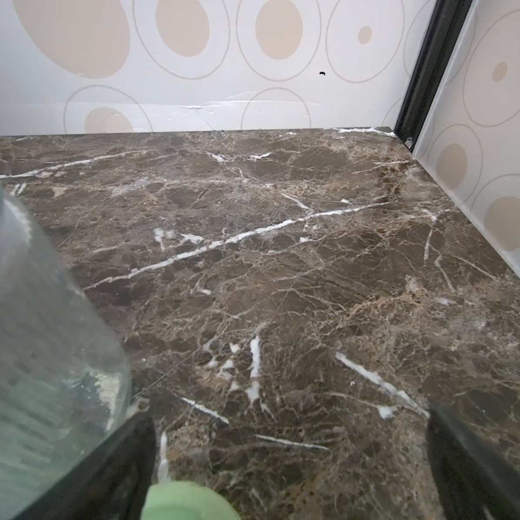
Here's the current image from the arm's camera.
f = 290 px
Identify whether the jar is left or right of the gripper in the image.
Left.
In which lateral direction, left or right, does the green lid sit relative to the gripper?
Left.
Report the jar's offset above or below the gripper's aim line in the gripper's frame. (in inches) Roughly is fine. Say it as you would aloud.
Up: one inch.
